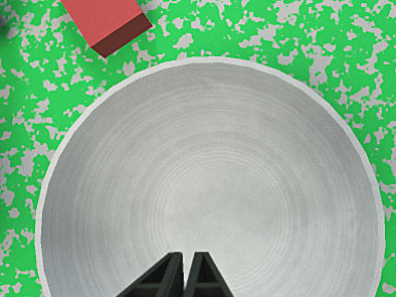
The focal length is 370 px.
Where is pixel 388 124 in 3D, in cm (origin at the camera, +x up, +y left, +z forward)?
(1.4, -11.2, 20.4)

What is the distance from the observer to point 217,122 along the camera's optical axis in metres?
0.21

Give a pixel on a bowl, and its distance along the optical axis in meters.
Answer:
(223, 195), 0.215 meters

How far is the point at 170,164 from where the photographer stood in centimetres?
22.2

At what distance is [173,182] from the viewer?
222 mm

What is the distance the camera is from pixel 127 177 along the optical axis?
8.49 inches

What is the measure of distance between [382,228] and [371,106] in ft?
0.28

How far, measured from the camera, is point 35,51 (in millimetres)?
253

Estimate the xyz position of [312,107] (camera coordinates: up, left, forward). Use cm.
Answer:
(2.0, -5.5, 16.9)

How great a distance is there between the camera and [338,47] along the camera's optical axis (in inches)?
8.45

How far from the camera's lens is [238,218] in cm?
21.2

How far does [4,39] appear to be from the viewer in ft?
0.85

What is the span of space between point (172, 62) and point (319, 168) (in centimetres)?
9.2
